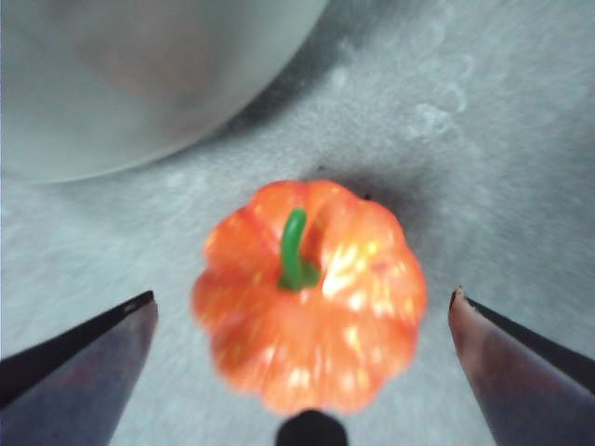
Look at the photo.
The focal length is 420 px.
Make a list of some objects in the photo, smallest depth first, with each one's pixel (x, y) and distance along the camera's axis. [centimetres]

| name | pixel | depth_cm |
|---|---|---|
| silver metal bowl | [90, 87] | 11.1 |
| orange toy pumpkin | [309, 295] | 13.4 |

